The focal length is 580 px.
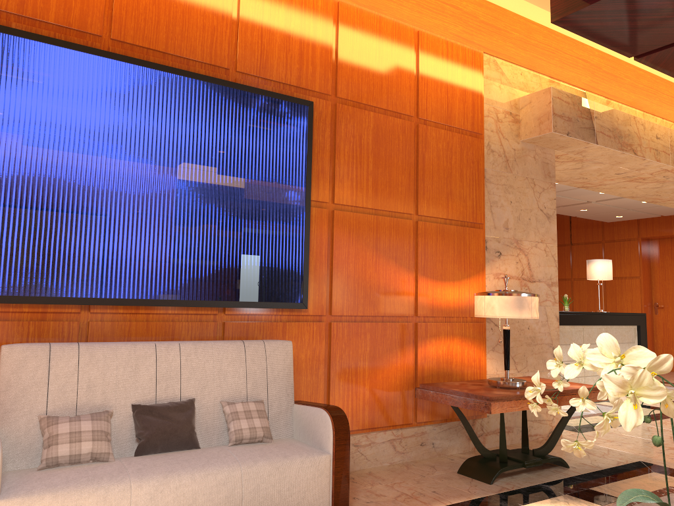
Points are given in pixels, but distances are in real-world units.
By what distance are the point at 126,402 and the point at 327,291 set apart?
159cm

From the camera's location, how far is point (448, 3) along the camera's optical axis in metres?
5.11

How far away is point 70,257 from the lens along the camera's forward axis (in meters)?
3.16

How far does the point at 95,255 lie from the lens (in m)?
3.23

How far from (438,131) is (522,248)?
142cm

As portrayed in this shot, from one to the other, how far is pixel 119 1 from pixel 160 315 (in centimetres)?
189

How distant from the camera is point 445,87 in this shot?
16.3 ft

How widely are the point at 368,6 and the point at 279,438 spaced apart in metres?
3.26

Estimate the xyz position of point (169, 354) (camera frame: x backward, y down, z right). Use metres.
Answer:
(-3.19, 0.68, -0.92)

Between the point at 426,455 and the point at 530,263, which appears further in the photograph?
the point at 530,263

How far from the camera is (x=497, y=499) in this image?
11.7 ft

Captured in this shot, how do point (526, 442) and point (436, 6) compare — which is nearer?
point (526, 442)

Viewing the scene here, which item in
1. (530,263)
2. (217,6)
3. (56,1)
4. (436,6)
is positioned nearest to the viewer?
(56,1)

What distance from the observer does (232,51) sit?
3899 mm

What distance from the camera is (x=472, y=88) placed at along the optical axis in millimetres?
5138

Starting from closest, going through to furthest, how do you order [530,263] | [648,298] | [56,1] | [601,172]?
[56,1]
[530,263]
[601,172]
[648,298]

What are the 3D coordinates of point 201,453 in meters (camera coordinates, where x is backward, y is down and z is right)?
(-2.94, 1.13, -0.68)

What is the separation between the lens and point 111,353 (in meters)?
3.03

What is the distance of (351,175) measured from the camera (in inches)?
170

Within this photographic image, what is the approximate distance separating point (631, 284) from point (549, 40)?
8017 millimetres

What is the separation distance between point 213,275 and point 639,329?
25.7 feet

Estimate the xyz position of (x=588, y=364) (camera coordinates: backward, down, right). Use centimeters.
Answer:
(-145, 33, 62)

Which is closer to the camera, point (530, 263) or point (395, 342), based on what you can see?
point (395, 342)
